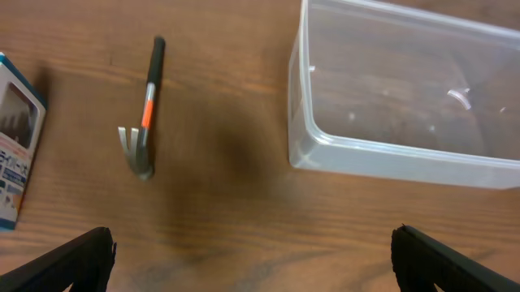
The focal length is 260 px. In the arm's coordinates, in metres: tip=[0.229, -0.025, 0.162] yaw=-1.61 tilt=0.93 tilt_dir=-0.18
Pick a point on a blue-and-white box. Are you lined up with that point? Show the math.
Blue-and-white box: pixel (12, 162)
Going straight down, the gripper lands at: (225, 261)
Error right in the picture ~ -0.193 m
Error up in the picture ~ 0.076 m
Picture right, in the arm's axes = (cos(yaw), sin(yaw)) = (cos(-1.61), sin(-1.61)) = (-0.039, -0.999)
Picture up, in the arm's axes = (-sin(yaw), cos(yaw)) = (0.999, -0.039)
Move = error right * picture right + error up * picture up = -0.193 * (-0.039, -0.999) + 0.076 * (0.999, -0.039) = (0.083, 0.190) m
Goal = tip + move = (0.229, -0.025) + (0.083, 0.190) = (0.312, 0.165) m
Distance to move = sqrt(0.083**2 + 0.190**2) = 0.207 m
Lined up (within 0.02 m)? 0.207 >= 0.02, so no
